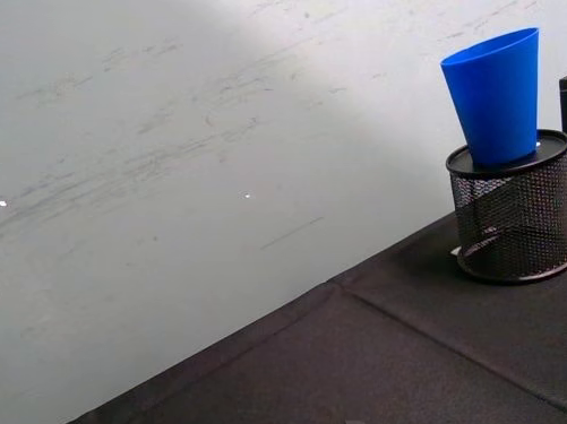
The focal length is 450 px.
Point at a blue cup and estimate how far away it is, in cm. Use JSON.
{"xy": [490, 76], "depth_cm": 30.1}
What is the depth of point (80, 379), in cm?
70.3
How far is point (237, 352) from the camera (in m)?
0.415
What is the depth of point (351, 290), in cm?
43.2
